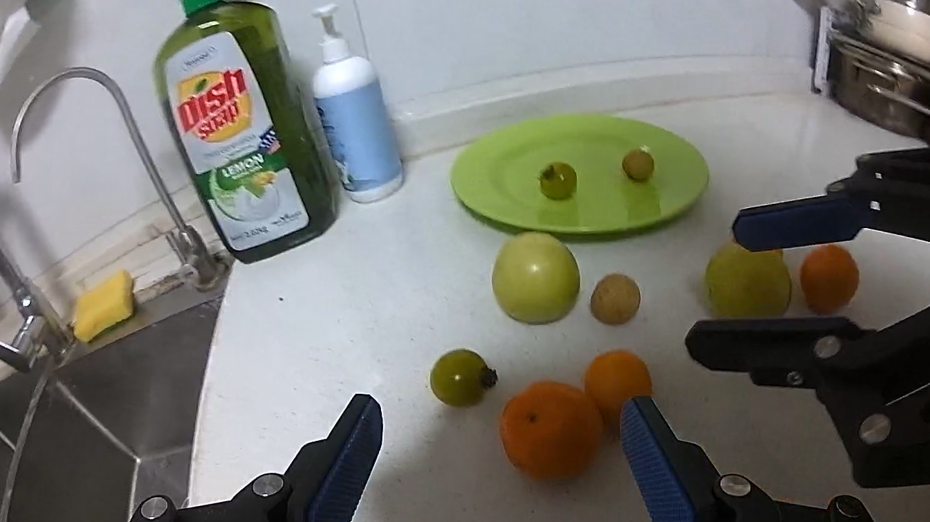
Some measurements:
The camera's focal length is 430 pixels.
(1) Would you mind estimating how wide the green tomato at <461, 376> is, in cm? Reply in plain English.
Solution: Width-wise, the green tomato at <461, 376> comes in at 2.8 centimeters.
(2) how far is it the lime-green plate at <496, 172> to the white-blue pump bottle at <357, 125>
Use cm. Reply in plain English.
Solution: As the crow flies, the lime-green plate at <496, 172> to the white-blue pump bottle at <357, 125> is 12.9 centimeters.
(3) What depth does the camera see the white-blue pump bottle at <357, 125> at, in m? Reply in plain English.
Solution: The estimated depth of the white-blue pump bottle at <357, 125> from the camera is 0.329 meters.
